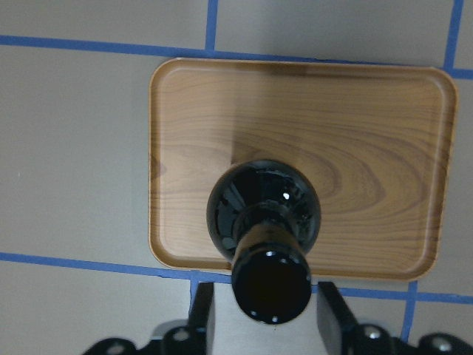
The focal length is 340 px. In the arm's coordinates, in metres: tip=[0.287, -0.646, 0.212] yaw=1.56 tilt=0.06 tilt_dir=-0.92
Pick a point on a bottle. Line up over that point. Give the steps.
Bottle: pixel (263, 206)
Where the gripper would land: (258, 203)
Gap right in the image ≈ 0.000 m
Gap up in the image ≈ 0.038 m
Image right, in the arm's axes = (cos(yaw), sin(yaw)) = (cos(1.56), sin(1.56)) = (0.011, 1.000)
Image up, in the arm's axes = (-sin(yaw), cos(yaw)) = (-1.000, 0.011)
Move = gap right · image right + gap up · image up = 0.000 · (0.011, 1.000) + 0.038 · (-1.000, 0.011) = (-0.038, 0.000) m
Target = tip + move = (0.287, -0.646) + (-0.038, 0.000) = (0.249, -0.646) m
Distance to move = √((-0.038)² + 0.000²) = 0.038 m
Already lined up (within 0.02 m)? 0.038 ≥ 0.02, so no
